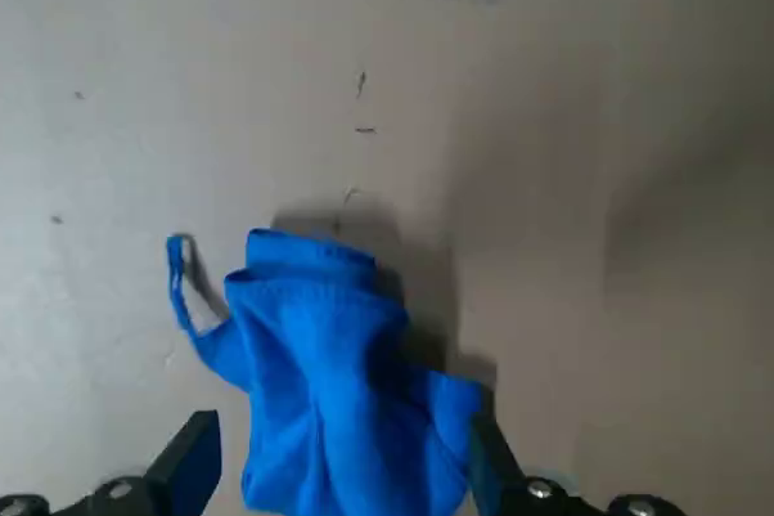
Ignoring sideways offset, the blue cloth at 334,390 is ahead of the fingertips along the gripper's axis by 46mm.
